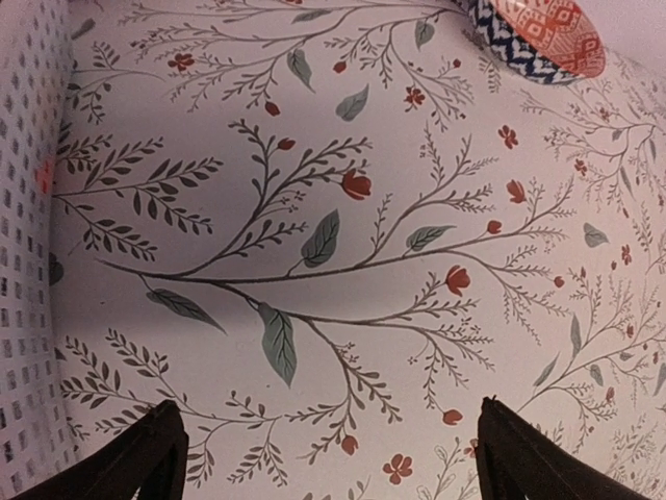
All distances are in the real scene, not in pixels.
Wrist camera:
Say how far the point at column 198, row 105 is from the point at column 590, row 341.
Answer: 29.0 centimeters
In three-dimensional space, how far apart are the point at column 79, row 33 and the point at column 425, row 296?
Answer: 27.9 centimeters
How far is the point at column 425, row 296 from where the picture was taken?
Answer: 17.7 centimeters
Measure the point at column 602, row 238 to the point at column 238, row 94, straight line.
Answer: 26.8 centimeters
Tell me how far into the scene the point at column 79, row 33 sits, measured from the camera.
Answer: 17.1 centimeters
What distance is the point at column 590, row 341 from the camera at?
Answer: 19.3 centimeters
